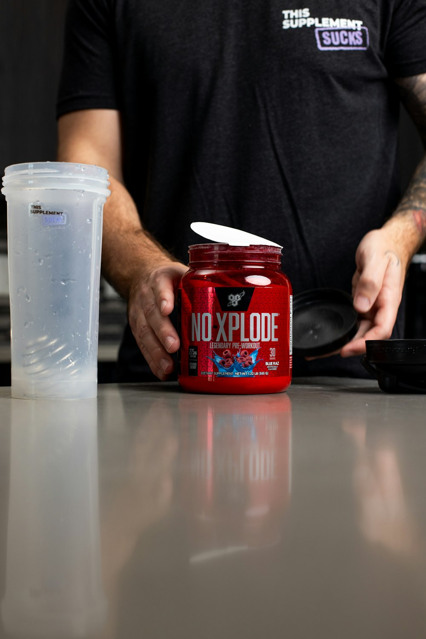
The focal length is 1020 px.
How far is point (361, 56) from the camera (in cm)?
131.9
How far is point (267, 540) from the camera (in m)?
0.593
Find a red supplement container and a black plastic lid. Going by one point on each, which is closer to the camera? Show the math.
Red supplement container: pixel (235, 321), depth ≈ 94.3 cm
Black plastic lid: pixel (322, 321), depth ≈ 114.2 cm
Depths: 94.3 < 114.2
Closer: red supplement container
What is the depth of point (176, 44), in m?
1.331
